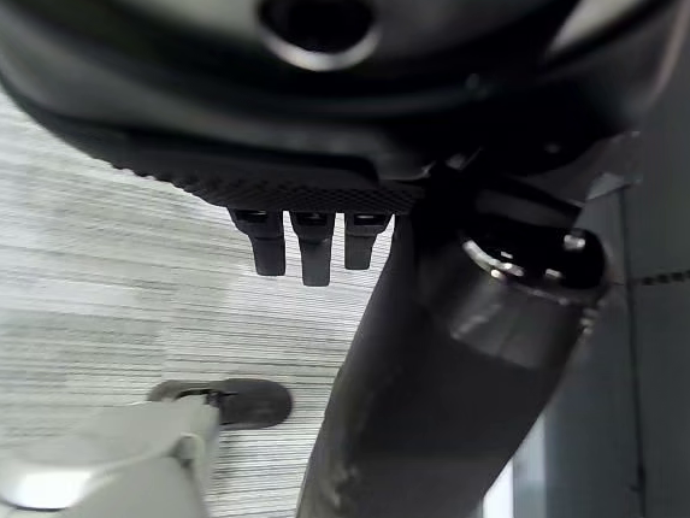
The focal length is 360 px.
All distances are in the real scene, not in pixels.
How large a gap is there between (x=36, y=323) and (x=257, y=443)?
338 mm

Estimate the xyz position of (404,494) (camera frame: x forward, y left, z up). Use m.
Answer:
(0.097, -0.016, -0.065)

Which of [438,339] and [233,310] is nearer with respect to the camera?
[438,339]

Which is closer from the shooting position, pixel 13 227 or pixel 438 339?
pixel 438 339

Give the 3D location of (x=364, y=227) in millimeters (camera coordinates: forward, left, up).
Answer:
(120, -7, 10)

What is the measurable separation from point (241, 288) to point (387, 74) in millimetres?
546

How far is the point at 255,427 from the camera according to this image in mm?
513

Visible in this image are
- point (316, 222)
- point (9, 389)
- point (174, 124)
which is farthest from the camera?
point (9, 389)

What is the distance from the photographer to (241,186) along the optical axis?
0.260ft

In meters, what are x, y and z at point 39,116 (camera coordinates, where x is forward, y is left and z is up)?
(0.066, 0.053, 0.025)

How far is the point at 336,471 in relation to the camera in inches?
4.09

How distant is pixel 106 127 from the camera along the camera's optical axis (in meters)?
0.06

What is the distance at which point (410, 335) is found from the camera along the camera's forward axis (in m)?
0.08

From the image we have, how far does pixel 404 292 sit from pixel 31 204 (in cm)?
59.9

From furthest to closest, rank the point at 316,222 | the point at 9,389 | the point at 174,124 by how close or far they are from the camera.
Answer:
1. the point at 9,389
2. the point at 316,222
3. the point at 174,124

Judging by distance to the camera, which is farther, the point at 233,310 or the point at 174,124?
the point at 233,310

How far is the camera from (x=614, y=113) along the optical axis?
0.06 metres

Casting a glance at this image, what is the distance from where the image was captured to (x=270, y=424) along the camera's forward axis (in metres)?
0.52

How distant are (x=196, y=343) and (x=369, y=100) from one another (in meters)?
0.55

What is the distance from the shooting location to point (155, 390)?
1.585 ft

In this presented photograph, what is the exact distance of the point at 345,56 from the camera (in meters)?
0.05

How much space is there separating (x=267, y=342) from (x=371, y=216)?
1.646 ft

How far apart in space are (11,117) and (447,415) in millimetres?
667
